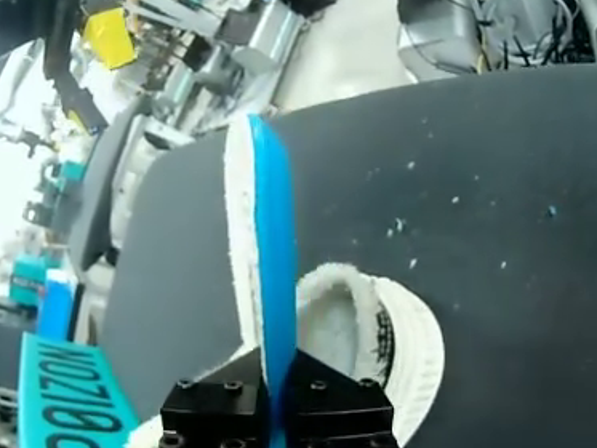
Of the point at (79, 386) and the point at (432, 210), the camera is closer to the point at (432, 210).
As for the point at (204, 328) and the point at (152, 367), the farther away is the point at (152, 367).
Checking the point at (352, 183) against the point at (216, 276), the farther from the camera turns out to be the point at (216, 276).
